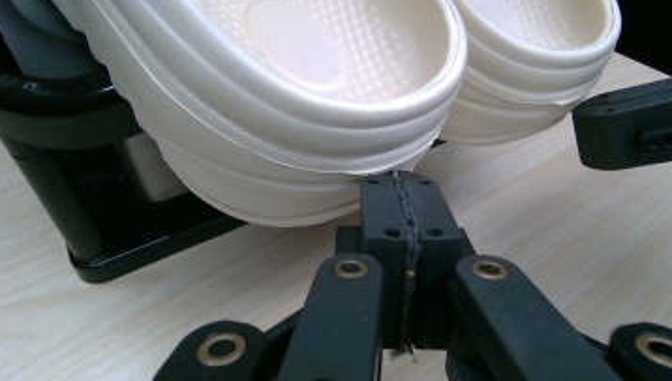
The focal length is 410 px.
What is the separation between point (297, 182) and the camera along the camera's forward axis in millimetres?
103

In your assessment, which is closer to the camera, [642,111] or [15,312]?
[642,111]

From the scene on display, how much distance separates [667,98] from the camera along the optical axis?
12.7cm

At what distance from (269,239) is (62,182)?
10.0cm

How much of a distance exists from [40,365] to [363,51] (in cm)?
18.5

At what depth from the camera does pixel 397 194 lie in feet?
0.312

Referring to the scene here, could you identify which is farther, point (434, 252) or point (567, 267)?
point (567, 267)

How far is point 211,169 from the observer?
10.1 centimetres

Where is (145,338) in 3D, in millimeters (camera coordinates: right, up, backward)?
(-85, -67, -187)

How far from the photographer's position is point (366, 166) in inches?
4.13

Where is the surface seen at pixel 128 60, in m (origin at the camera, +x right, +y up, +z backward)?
(-0.045, 0.029, -0.091)

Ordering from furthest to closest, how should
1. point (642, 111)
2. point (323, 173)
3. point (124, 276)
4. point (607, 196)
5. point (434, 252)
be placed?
1. point (607, 196)
2. point (124, 276)
3. point (642, 111)
4. point (323, 173)
5. point (434, 252)

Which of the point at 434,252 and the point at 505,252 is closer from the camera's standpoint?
the point at 434,252

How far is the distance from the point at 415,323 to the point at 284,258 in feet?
0.487

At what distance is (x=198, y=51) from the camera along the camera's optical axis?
0.083 m

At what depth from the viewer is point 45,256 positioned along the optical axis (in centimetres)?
21.7

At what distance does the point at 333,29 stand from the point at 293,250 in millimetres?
125

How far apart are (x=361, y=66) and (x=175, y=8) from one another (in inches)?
2.54

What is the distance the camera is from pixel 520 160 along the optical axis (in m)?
0.292

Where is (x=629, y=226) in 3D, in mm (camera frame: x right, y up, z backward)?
(188, -23, -249)

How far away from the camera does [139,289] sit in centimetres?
20.5

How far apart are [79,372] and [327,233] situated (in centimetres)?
12.9

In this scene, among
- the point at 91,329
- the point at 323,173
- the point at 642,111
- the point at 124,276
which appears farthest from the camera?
the point at 124,276
